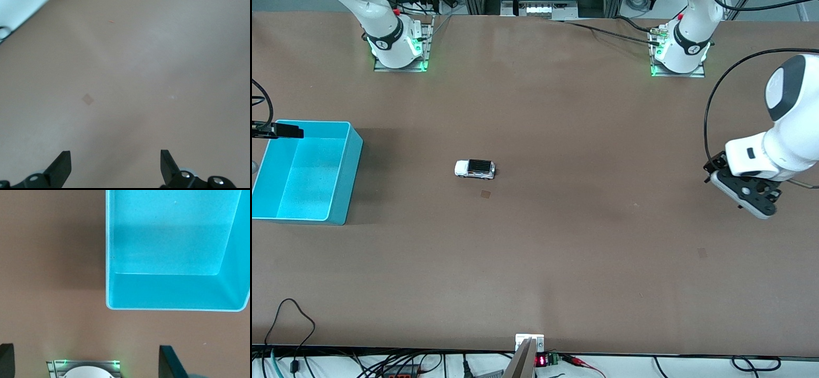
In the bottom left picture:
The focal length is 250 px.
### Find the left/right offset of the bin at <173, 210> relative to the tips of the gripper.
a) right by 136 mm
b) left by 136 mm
a

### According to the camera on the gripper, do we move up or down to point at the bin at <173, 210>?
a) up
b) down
a

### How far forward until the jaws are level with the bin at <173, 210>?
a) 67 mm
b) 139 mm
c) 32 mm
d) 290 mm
d

